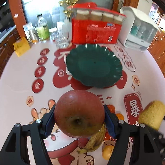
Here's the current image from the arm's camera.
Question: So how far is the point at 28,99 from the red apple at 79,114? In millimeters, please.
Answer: Looks like 257 millimeters.

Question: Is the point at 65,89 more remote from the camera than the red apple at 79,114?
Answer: yes

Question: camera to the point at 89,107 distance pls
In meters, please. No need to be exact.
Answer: It's about 0.08 meters away.

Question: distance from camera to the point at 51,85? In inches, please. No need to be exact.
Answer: Estimated at 11 inches.

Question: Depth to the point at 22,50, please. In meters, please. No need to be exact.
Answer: About 0.34 meters.

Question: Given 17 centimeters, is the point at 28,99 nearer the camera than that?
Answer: no

